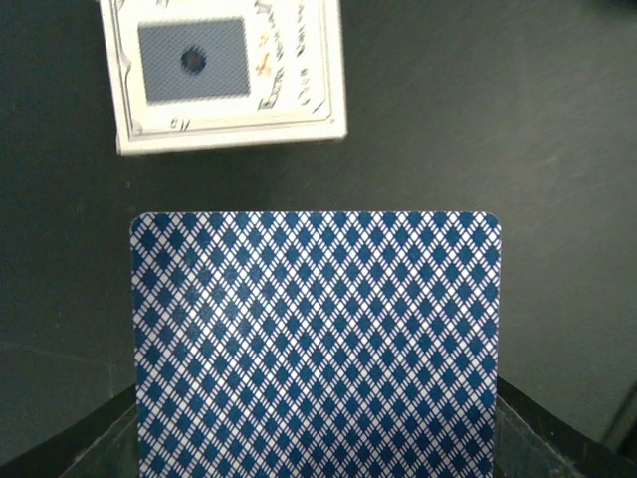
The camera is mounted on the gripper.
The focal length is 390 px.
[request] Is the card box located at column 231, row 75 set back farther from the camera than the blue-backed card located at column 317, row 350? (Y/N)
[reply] Y
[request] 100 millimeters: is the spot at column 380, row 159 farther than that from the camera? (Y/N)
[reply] Y
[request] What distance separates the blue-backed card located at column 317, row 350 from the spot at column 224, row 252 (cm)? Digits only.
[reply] 2.3
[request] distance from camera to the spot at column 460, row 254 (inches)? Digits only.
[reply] 2.6
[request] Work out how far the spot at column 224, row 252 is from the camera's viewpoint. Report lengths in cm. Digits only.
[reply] 6.5
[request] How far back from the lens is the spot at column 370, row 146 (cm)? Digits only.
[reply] 16.8
